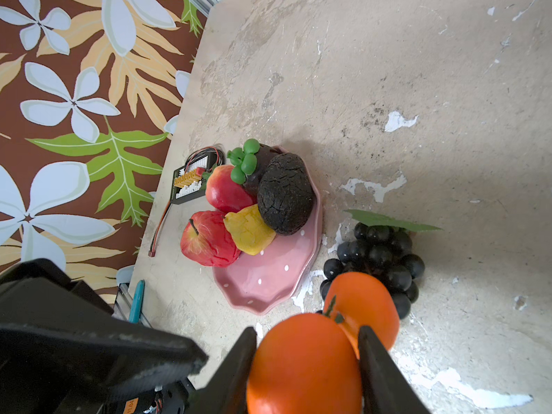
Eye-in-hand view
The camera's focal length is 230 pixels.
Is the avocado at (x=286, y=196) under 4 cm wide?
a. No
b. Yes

a. No

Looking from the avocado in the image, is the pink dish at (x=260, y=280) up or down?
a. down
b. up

a. down

